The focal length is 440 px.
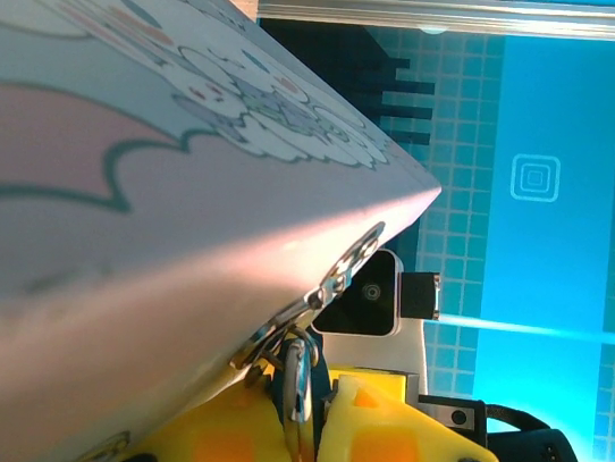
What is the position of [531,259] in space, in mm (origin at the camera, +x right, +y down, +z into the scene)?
(361, 46, 712)

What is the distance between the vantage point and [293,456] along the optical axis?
63 millimetres

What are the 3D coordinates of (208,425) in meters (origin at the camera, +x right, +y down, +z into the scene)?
(-0.016, 0.031, 0.070)

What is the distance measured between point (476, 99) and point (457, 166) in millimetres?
116

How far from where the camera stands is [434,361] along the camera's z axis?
0.71 metres

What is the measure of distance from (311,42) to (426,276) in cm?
65.0

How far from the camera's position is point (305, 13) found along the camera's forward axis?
750mm

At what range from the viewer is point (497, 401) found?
0.70 meters

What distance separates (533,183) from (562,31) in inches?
9.82

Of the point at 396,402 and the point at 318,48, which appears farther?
the point at 318,48

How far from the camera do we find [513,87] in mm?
736

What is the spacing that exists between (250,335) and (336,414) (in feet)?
0.07

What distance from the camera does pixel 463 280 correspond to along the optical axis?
718mm

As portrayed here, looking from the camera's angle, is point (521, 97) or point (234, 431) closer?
point (234, 431)

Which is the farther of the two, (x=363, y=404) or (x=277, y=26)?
(x=277, y=26)

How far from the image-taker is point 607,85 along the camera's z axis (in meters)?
0.72

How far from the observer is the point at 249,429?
69 mm

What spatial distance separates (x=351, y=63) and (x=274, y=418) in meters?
0.76

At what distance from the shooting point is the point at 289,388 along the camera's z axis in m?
0.07

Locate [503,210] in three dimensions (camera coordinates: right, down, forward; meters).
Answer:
(0.318, -0.033, 0.722)

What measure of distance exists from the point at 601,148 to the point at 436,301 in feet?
2.22
